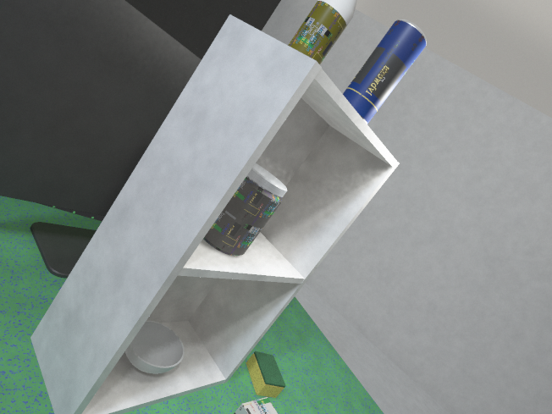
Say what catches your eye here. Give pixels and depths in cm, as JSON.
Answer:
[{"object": "can", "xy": [385, 68], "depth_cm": 45.6}, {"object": "bowl", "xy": [155, 349], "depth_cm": 63.7}, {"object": "jar", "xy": [246, 212], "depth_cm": 48.7}, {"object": "bottle", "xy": [329, 16], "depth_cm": 43.5}]

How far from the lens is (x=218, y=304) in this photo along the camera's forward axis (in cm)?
73.4

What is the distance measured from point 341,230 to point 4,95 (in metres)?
0.55

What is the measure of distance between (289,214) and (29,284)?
0.47 meters

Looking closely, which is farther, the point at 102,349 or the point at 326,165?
the point at 326,165

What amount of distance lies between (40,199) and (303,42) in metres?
0.54

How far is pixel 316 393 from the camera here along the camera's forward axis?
0.85 meters

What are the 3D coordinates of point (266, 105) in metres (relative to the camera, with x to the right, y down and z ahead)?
(-0.009, -0.105, 0.369)

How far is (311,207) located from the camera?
0.66 meters

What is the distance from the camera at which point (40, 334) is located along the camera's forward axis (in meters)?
0.52

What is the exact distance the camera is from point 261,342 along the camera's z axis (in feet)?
2.93

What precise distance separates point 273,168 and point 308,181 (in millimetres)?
77

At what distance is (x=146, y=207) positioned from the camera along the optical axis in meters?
0.44

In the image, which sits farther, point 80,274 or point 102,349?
point 80,274

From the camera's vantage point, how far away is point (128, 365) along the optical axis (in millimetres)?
578

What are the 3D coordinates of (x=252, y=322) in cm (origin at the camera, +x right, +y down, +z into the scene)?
(-4.5, 22.5, 67.7)

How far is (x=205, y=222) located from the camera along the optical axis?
38.2cm
